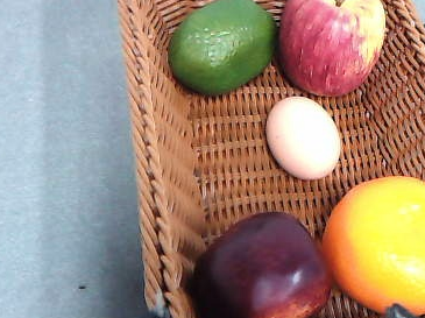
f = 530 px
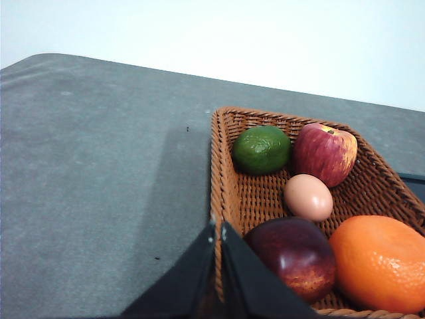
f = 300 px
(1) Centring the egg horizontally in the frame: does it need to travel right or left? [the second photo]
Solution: left
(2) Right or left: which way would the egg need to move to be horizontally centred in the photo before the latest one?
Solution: left
